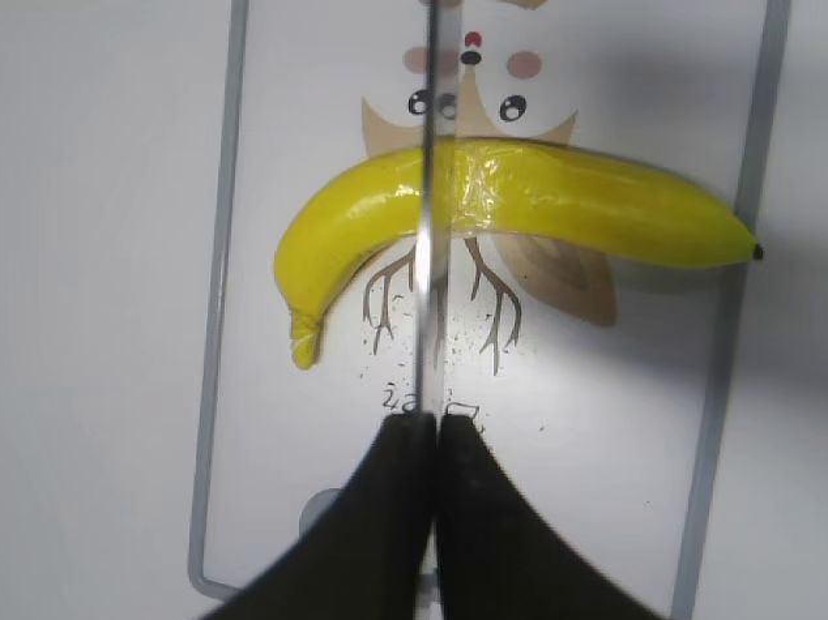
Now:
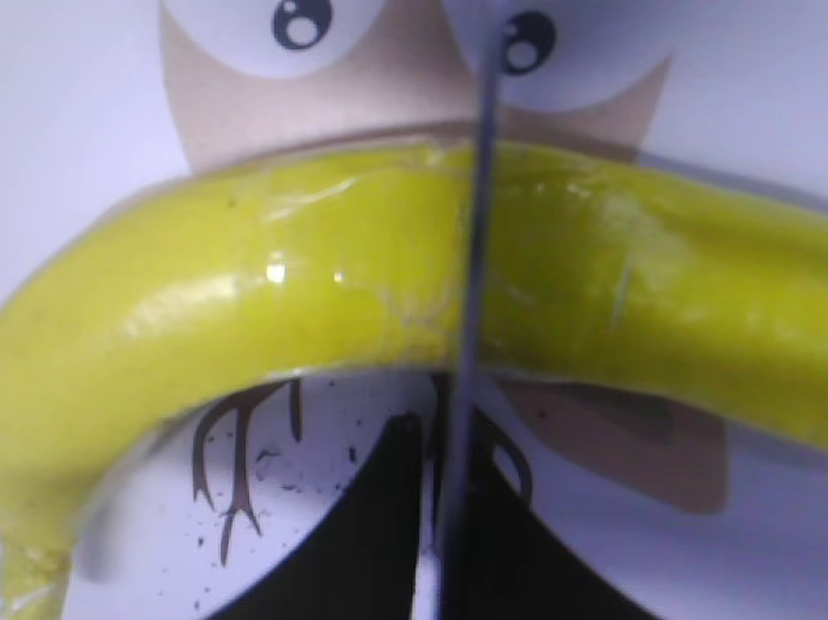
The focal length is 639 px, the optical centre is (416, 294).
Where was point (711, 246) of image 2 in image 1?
[579, 183]
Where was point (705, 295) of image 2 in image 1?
[575, 199]
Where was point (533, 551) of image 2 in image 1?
on the gripper
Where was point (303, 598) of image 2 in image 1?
on the gripper
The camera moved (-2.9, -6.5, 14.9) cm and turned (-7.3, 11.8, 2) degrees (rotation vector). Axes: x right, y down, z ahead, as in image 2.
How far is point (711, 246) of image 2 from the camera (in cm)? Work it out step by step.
Match in image 1: (579, 183)
Lens distortion: small
With the camera's turn undone = (579, 183) rotated by (7.3, -11.8, -2) degrees = (441, 98)
Parallax in x = 441 - 711 = -270 px
Pixels from centre = 441 - 416 = 25 px
Depth = (focal length * move right - pixels from centre * move ahead) / parallax = (639 * (-2.9) - 25 * 14.9) / (-270) = (-1853.1 - 372.5) / (-270) = -2225.6 / (-270) = 8.2 cm
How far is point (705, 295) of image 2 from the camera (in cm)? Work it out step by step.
Match in image 1: (575, 199)
Lens distortion: small
With the camera's turn undone = (575, 199) rotated by (7.3, -11.8, -2) degrees = (438, 114)
Parallax in x = 438 - 705 = -267 px
Pixels from centre = 438 - 416 = 22 px
Depth = (focal length * move right - pixels from centre * move ahead) / parallax = (639 * (-2.9) - 22 * 14.9) / (-267) = (-1853.1 - 327.8) / (-267) = -2180.9 / (-267) = 8.2 cm
